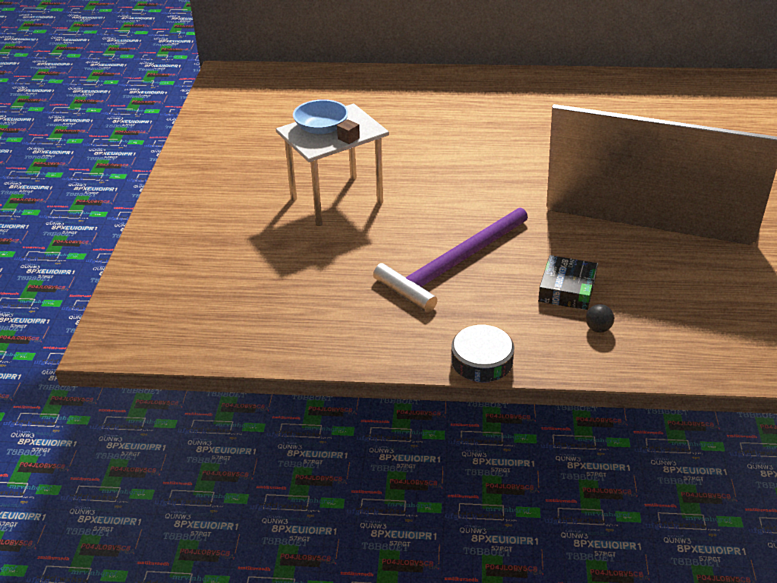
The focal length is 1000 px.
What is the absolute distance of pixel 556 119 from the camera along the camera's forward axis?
1.510 m

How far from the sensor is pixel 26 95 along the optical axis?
3319 millimetres

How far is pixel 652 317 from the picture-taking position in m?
1.441

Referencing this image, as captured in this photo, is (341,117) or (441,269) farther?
(341,117)

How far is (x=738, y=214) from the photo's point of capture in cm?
153.1

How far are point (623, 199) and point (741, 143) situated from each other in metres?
0.211

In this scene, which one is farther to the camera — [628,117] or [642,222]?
[642,222]

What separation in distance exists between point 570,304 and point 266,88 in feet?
2.826

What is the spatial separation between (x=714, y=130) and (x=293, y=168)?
66.3 centimetres

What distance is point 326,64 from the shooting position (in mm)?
2083

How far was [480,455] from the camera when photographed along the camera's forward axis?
2.062 m

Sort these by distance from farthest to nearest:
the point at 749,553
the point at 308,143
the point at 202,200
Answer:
the point at 749,553 > the point at 202,200 > the point at 308,143

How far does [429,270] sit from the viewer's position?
1499 millimetres

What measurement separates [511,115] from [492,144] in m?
0.112

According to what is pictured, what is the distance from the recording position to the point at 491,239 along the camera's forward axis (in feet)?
5.154

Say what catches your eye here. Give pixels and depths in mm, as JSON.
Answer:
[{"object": "can", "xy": [482, 354], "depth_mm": 1339}, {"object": "ball", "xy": [599, 318], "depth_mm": 1393}]

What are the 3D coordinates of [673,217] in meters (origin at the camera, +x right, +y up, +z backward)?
(0.449, 0.117, -1.578)

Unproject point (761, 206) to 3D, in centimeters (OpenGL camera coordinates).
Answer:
(56.1, 12.7, -150.6)
